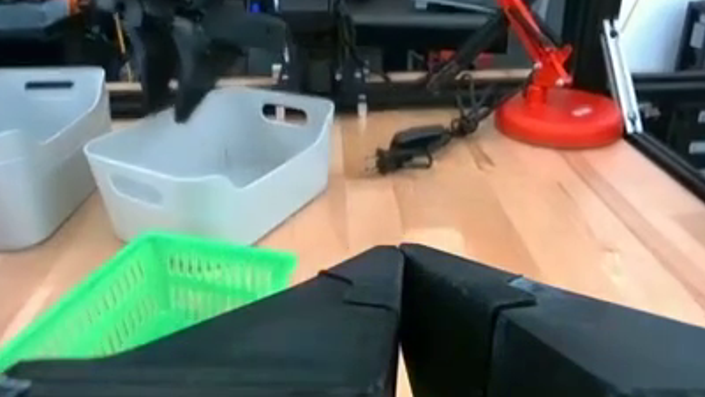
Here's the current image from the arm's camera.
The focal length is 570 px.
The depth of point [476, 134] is 0.653 metres.
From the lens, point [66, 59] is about 2.010 metres away.
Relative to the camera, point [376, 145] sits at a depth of 0.636 metres.
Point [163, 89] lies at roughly 0.504 metres from the camera.
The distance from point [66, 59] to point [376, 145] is 1.789 metres.
